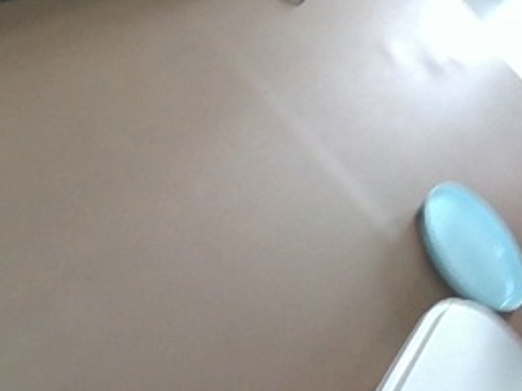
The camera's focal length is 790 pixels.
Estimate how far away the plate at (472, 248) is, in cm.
99.0
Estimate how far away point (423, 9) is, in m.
1.395
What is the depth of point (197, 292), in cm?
65.2
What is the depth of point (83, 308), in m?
0.568
